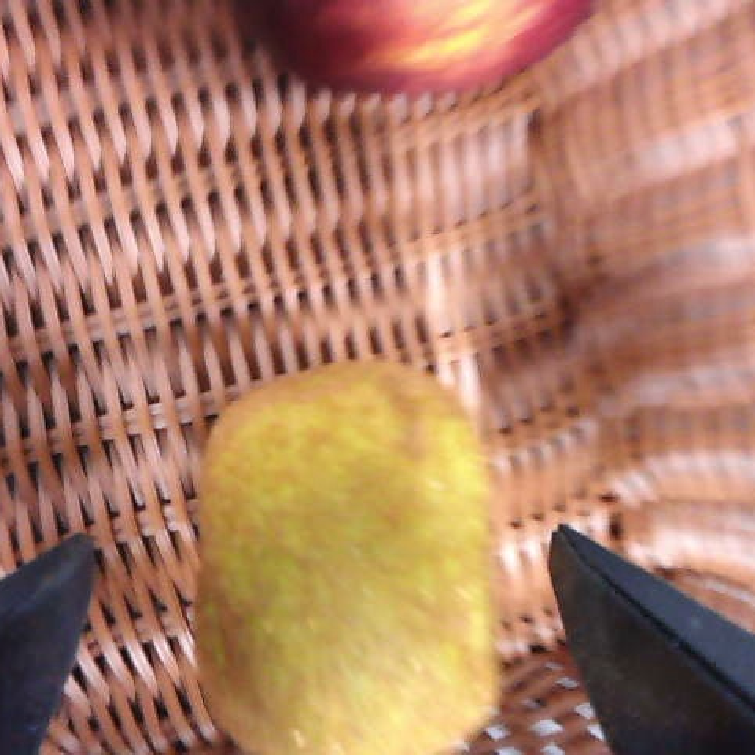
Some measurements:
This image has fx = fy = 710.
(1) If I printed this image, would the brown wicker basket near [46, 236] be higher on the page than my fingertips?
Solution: yes
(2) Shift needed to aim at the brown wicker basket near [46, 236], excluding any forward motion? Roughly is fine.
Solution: left 6 cm; up 5 cm
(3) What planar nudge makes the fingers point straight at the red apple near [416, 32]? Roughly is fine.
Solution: right 1 cm; up 8 cm
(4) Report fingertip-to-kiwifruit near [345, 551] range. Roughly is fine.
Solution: approximately 2 cm
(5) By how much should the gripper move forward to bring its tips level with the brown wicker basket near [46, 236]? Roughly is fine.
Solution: approximately 4 cm
